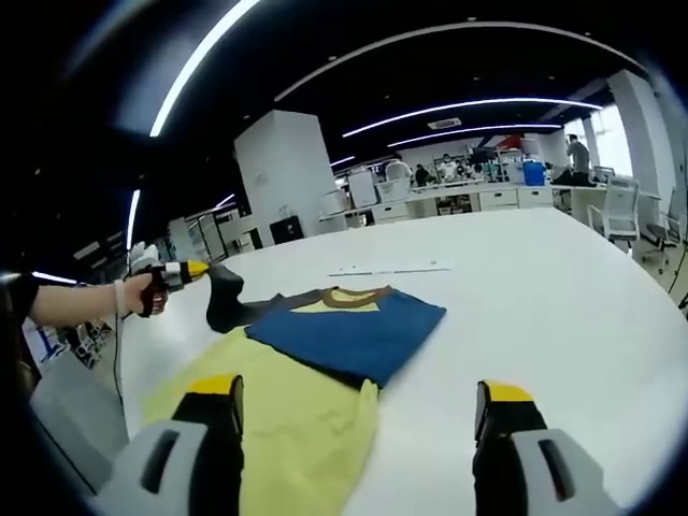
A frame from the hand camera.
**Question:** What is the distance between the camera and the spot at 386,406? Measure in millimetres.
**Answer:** 173 millimetres

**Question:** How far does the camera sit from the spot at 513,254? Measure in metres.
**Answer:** 0.382 metres

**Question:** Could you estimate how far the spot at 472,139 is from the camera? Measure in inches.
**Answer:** 186.4 inches

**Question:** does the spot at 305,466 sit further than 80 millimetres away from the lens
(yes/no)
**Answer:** Yes

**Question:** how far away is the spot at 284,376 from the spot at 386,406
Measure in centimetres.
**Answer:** 12.8 centimetres

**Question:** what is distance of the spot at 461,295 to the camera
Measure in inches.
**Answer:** 12.2 inches

